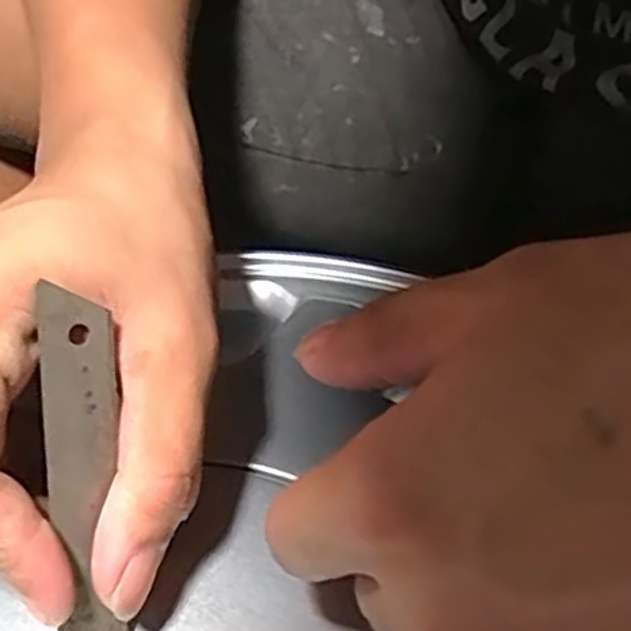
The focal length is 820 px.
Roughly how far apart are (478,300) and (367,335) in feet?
0.110

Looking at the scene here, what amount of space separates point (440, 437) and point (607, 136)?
0.982ft

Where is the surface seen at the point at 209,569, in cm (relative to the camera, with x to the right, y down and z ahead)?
(-2.9, 7.1, 23.0)

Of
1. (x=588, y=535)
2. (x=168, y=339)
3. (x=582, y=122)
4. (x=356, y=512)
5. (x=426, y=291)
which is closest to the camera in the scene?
(x=588, y=535)

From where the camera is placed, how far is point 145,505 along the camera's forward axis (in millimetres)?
195

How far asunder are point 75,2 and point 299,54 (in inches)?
6.20

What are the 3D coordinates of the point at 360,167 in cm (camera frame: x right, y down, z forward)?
(2.4, -7.9, 43.4)

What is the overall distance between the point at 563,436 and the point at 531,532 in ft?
0.049

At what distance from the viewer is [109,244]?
0.665 feet

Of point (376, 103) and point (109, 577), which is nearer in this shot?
point (109, 577)

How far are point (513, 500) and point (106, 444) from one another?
4.39 inches

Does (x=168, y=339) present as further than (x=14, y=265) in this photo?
Yes

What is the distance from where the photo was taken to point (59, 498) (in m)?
0.199

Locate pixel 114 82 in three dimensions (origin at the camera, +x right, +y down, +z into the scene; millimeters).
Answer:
(-62, -72, 250)

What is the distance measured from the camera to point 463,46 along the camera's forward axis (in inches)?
16.79

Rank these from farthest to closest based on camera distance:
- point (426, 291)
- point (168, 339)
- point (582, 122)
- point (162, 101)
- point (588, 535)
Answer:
point (582, 122)
point (162, 101)
point (168, 339)
point (426, 291)
point (588, 535)

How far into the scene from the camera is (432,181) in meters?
0.444

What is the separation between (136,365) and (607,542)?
12.2 cm

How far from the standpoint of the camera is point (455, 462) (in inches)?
5.04

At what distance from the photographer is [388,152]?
433mm

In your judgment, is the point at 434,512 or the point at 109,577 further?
the point at 109,577

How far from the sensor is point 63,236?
0.196 metres

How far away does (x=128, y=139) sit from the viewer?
237 mm
